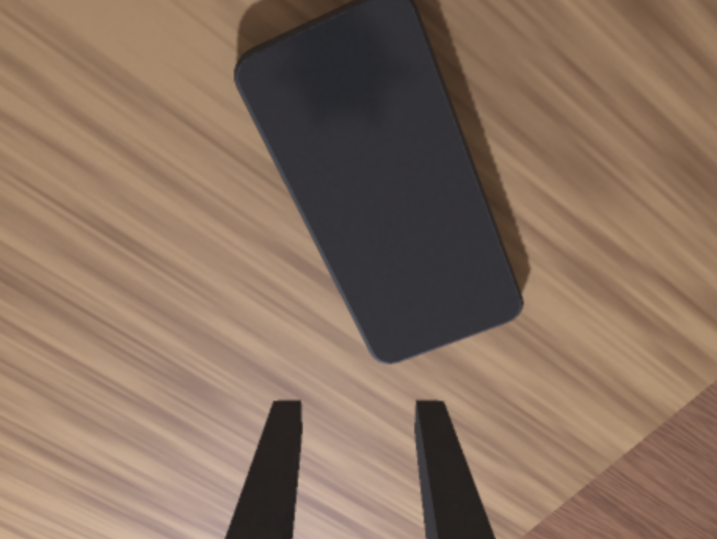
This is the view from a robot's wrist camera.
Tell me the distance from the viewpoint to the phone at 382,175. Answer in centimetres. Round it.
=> 26 centimeters
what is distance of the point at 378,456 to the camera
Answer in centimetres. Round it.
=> 33 centimeters
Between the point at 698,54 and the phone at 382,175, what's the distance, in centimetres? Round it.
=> 12 centimeters
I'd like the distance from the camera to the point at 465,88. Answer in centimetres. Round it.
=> 26 centimeters
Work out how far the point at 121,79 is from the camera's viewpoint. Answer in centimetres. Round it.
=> 25 centimeters
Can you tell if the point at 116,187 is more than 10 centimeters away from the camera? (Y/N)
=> Y
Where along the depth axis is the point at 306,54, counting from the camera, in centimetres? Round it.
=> 24 centimeters
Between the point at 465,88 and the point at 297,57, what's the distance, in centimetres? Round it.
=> 6 centimeters
